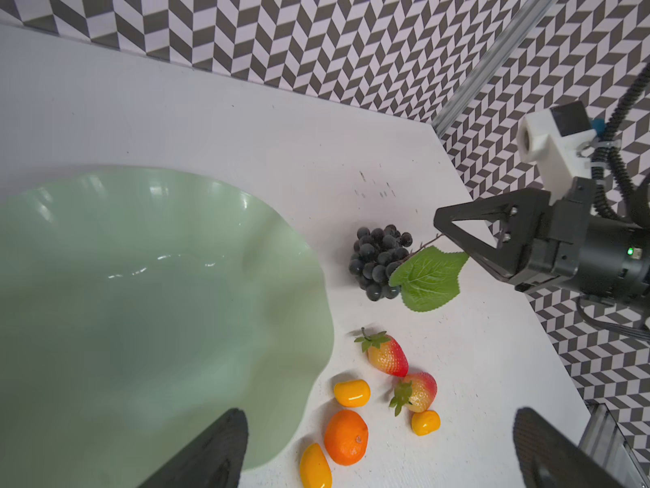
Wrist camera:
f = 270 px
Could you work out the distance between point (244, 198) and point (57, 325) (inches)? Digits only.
6.0
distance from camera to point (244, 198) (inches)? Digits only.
10.2
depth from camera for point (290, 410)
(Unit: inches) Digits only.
7.8
